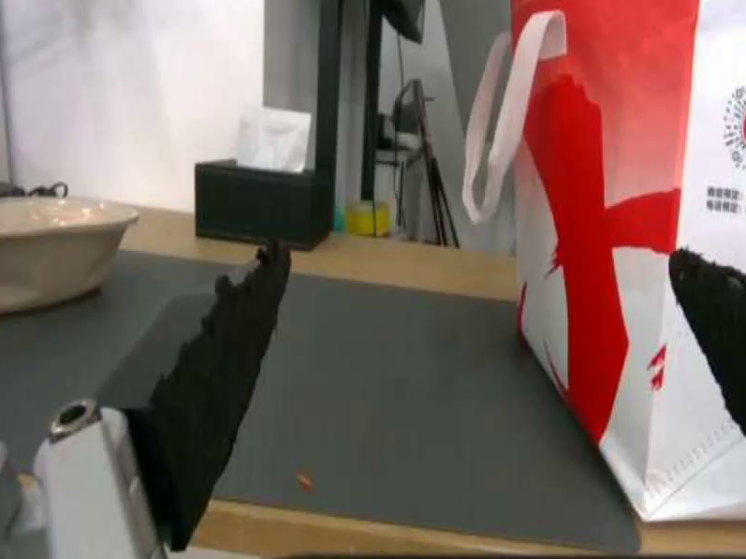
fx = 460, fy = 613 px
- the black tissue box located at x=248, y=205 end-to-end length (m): 0.229
